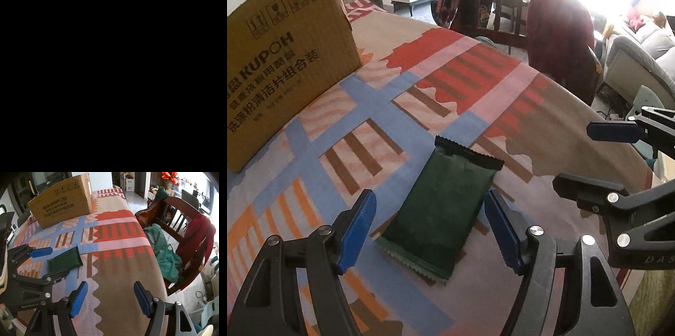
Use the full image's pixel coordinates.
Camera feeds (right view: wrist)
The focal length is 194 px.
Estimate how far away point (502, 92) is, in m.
0.176
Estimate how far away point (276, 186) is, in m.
0.143
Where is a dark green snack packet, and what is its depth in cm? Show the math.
Position in the image: (445, 206)
Edges: (409, 191), (474, 224)
Span in pixels = sqrt((474 - 409)^2 + (224 - 191)^2) = 73 px
True span ≈ 4.8 cm
Depth = focal length * true span / span in pixels = 194 * 4.8 / 73 = 12.8 cm
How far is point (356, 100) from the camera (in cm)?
18.8
